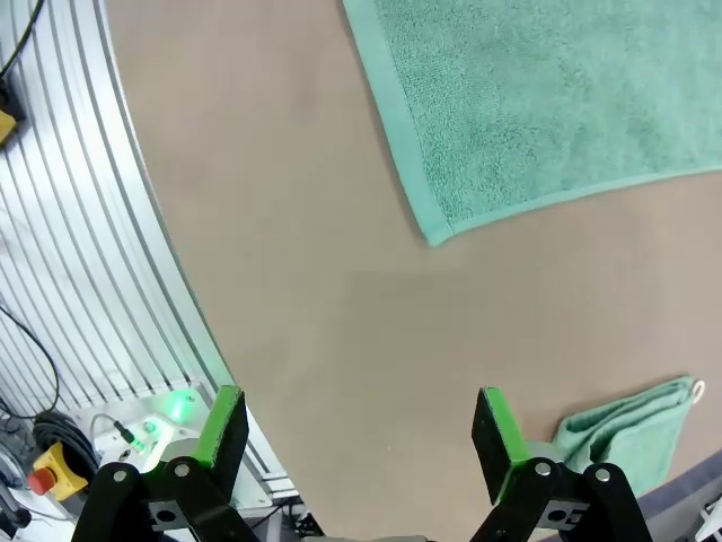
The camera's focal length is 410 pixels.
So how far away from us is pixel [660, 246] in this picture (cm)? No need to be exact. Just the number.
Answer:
26
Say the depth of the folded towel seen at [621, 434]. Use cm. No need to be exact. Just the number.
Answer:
31
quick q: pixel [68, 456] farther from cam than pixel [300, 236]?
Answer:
yes
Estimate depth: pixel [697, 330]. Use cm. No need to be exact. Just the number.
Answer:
30
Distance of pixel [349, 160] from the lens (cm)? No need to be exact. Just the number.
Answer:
23
